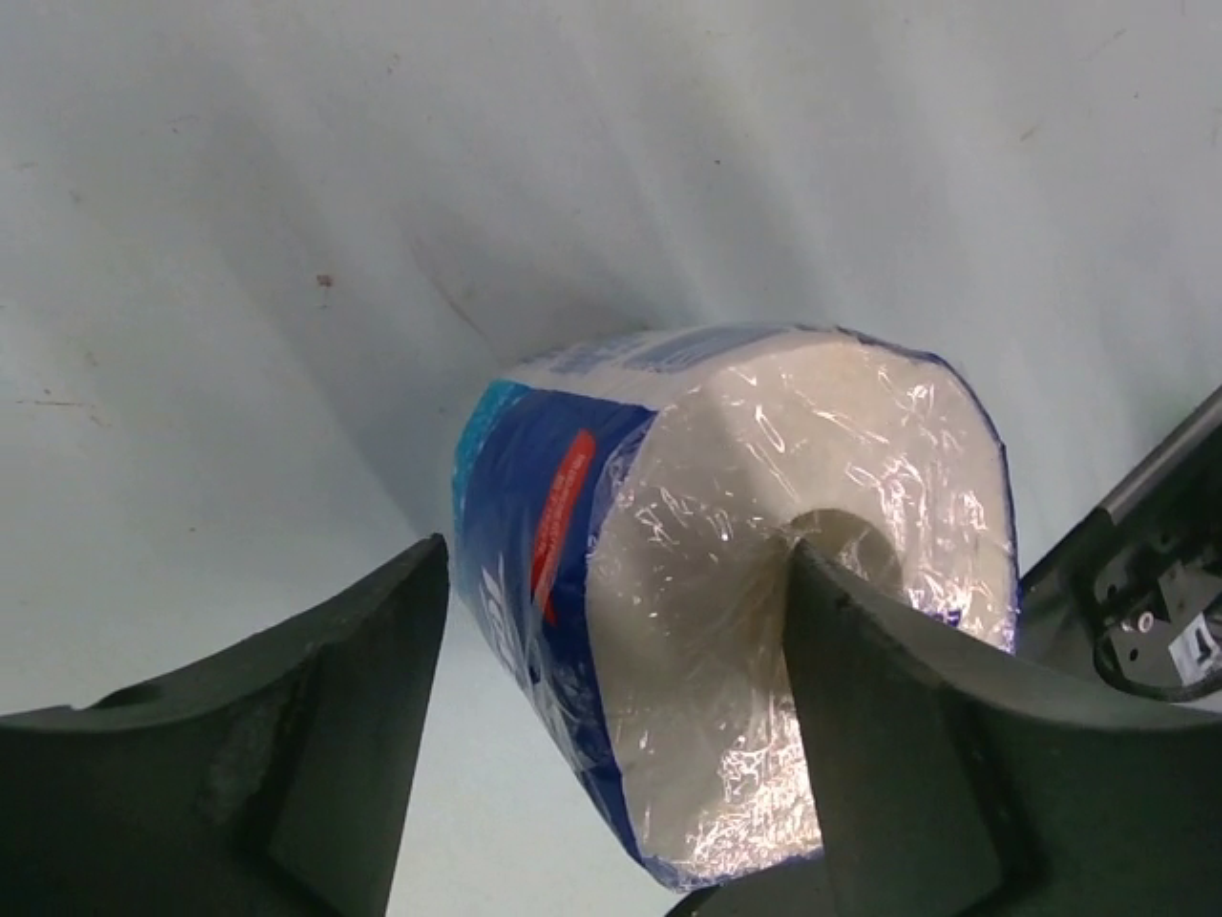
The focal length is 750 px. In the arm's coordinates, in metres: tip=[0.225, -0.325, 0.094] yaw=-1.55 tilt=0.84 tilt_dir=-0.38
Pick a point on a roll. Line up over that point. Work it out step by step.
Roll: pixel (642, 476)
Spot straight below the gripper: (608, 553)
Gap right in the image ≈ -0.004 m
Gap up in the image ≈ 0.018 m
Image right, in the arm's axes = (cos(yaw), sin(yaw)) = (cos(-1.55), sin(-1.55)) = (0.021, -1.000)
Image up, in the arm's axes = (-sin(yaw), cos(yaw)) = (1.000, 0.021)
Move = gap right * image right + gap up * image up = -0.004 * (0.021, -1.000) + 0.018 * (1.000, 0.021) = (0.018, 0.004) m
New position = tip + move = (0.225, -0.325) + (0.018, 0.004) = (0.243, -0.321) m
Length of the move = sqrt(0.018^2 + 0.004^2) = 0.018 m
Lined up before moving (within 0.02 m)? 0.018 < 0.02, so yes
